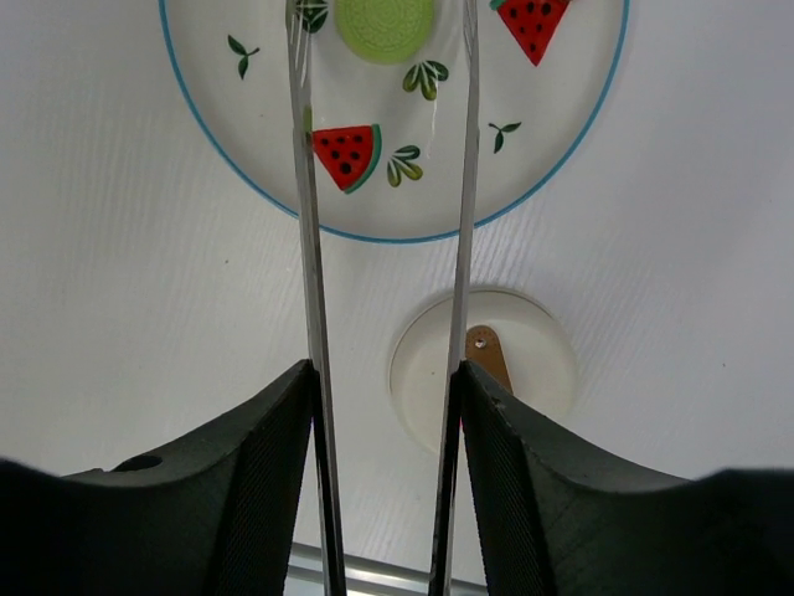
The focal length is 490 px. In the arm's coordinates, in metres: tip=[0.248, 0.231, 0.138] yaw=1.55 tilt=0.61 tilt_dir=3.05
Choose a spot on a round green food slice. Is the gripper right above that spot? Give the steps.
Round green food slice: pixel (385, 31)
Where the gripper would land: (376, 280)
Gap right in the image ≈ 0.003 m
Gap up in the image ≈ 0.121 m
Image right, in the arm's axes = (cos(yaw), sin(yaw)) = (cos(1.55), sin(1.55)) = (0.021, 1.000)
Image up, in the arm's axes = (-sin(yaw), cos(yaw)) = (-1.000, 0.021)
Move = gap right × image right + gap up × image up = 0.003 × (0.021, 1.000) + 0.121 × (-1.000, 0.021) = (-0.121, 0.006) m
Target = tip + move = (0.248, 0.231) + (-0.121, 0.006) = (0.127, 0.237) m
Distance to move = √((-0.121)² + 0.006²) = 0.121 m
Lined up (within 0.02 m)? 0.121 ≥ 0.02, so no
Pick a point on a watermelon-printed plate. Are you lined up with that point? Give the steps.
Watermelon-printed plate: pixel (390, 123)
Where the gripper would land: (376, 280)
Gap right in the image ≈ 0.006 m
Gap up in the image ≈ 0.081 m
Image right, in the arm's axes = (cos(yaw), sin(yaw)) = (cos(1.55), sin(1.55)) = (0.021, 1.000)
Image up, in the arm's axes = (-sin(yaw), cos(yaw)) = (-1.000, 0.021)
Move = gap right × image right + gap up × image up = 0.006 × (0.021, 1.000) + 0.081 × (-1.000, 0.021) = (-0.081, 0.008) m
Target = tip + move = (0.248, 0.231) + (-0.081, 0.008) = (0.167, 0.239) m
Distance to move = √((-0.081)² + 0.008²) = 0.081 m
Lined up (within 0.02 m)? 0.081 ≥ 0.02, so no
